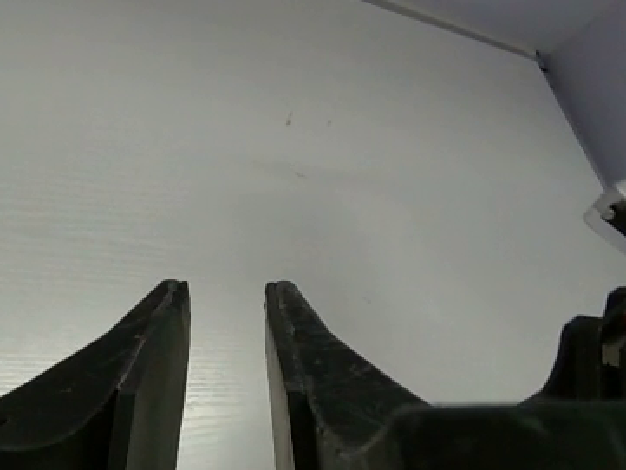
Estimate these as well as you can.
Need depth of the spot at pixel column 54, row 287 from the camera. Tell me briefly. Looks like 355 millimetres.
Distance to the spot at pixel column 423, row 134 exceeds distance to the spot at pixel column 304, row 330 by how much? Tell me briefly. Roughly 547 millimetres.
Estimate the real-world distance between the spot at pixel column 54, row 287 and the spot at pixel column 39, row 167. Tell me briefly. Estimated: 78 millimetres.
